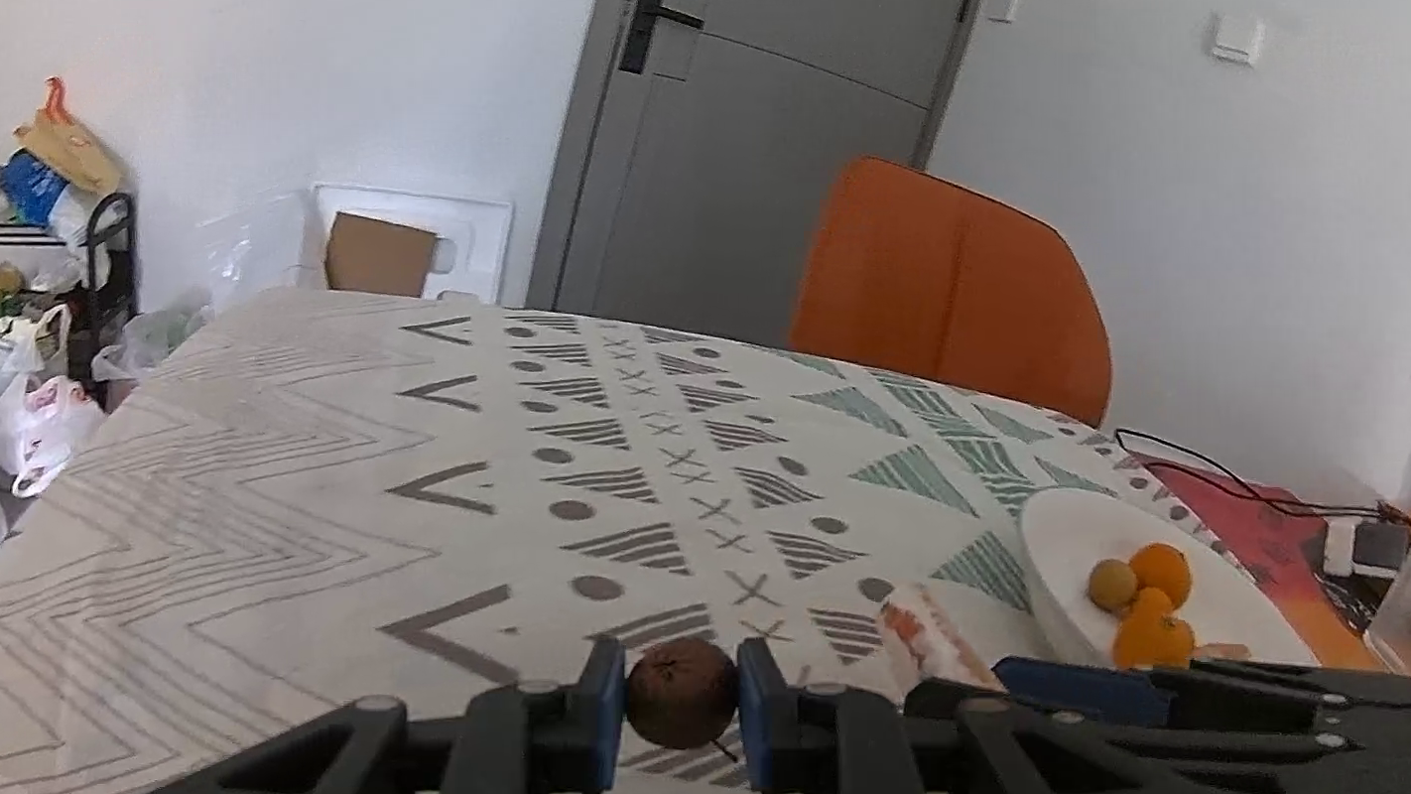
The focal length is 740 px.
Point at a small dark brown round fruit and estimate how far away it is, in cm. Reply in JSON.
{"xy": [681, 695], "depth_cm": 12.7}
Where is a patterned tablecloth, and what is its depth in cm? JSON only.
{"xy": [297, 455], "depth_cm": 27.9}
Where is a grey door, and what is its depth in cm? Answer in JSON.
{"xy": [773, 67], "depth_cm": 149.2}
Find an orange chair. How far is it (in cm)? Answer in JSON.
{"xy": [952, 296], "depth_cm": 84.7}
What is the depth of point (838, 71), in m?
1.523
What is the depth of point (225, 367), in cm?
32.4
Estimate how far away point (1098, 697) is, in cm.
17.4
